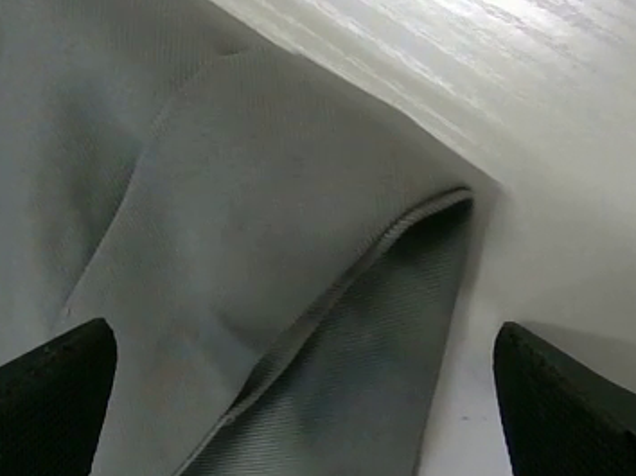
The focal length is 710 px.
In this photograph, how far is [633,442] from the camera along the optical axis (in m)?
0.083

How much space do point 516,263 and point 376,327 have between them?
3.5cm

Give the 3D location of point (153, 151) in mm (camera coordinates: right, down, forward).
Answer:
(-36, -19, 158)

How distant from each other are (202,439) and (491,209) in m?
0.093

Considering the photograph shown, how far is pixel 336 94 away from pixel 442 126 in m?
0.024

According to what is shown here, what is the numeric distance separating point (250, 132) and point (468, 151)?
0.045m

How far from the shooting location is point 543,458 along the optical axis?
11.4cm

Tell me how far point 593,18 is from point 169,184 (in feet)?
0.304

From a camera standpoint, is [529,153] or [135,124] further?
[135,124]

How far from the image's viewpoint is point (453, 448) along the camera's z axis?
0.534ft

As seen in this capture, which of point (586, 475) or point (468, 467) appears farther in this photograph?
point (468, 467)

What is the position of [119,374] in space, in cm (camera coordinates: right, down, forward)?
(-5.2, 3.6, 18.4)

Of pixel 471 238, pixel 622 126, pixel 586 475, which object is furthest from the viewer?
pixel 471 238

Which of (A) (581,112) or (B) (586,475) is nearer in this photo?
(B) (586,475)

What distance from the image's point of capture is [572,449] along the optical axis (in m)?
0.101

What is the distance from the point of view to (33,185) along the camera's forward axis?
17.7cm

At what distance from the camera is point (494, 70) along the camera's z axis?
0.136 meters

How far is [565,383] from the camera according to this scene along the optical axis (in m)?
0.106

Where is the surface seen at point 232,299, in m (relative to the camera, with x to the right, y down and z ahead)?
(-0.019, 0.014, 0.160)

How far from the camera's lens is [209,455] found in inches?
7.71

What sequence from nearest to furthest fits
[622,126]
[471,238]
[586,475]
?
[586,475], [622,126], [471,238]

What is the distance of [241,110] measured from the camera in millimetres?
150

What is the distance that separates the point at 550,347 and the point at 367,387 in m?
0.053
